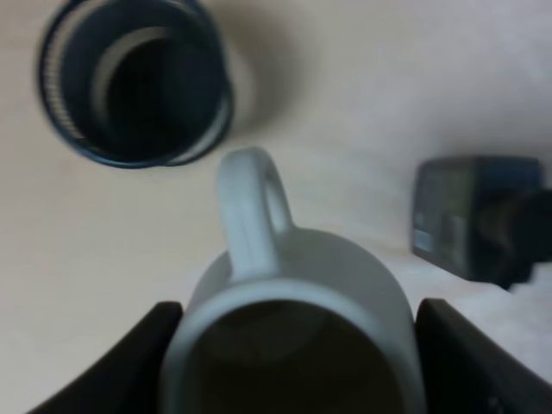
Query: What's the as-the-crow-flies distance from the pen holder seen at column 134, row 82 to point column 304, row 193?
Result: approx. 12.9 centimeters
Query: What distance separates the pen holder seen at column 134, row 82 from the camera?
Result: approx. 32.5 centimeters
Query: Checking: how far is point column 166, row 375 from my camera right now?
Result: approx. 9.7 centimeters
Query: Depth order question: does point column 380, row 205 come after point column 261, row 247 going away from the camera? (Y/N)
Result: Y
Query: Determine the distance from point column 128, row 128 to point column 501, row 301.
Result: approx. 26.5 centimeters
